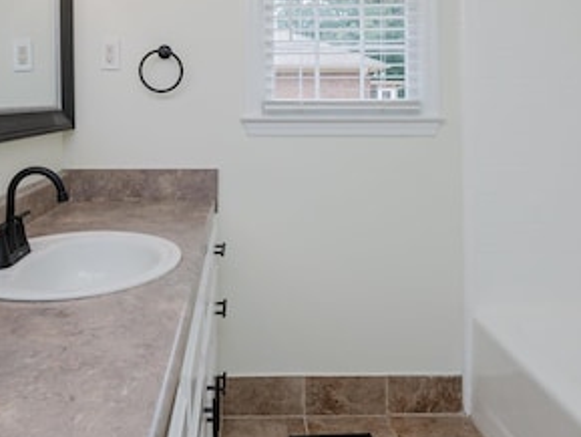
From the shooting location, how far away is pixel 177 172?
6.44ft

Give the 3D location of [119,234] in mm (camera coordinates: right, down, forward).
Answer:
(-488, 33, 1418)

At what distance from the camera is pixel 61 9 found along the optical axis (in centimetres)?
170

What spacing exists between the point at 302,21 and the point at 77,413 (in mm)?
1678

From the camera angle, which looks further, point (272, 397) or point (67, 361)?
point (272, 397)

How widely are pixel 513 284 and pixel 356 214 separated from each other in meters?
0.69

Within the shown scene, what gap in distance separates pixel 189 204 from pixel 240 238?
27cm

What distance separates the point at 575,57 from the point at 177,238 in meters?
1.71

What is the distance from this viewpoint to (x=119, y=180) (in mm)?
1952

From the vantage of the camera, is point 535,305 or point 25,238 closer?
point 25,238

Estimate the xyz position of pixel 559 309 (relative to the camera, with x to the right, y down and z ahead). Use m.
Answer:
(1.07, 0.33, 2.13)

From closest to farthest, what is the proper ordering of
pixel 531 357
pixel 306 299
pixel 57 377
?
pixel 57 377 → pixel 531 357 → pixel 306 299

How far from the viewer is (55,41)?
5.55 ft

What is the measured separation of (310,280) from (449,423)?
2.53 feet

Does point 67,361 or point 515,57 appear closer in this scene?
point 67,361

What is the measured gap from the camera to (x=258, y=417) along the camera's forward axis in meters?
2.15

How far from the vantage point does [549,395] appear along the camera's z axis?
1600 millimetres

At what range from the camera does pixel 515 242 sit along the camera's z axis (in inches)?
82.3

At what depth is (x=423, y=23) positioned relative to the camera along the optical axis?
6.32 feet

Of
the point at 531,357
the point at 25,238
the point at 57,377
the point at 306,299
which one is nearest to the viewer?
the point at 57,377

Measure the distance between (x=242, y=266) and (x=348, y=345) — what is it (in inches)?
21.3

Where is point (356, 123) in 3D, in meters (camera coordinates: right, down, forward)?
(0.26, -0.39, 1.96)

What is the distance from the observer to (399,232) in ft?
6.81
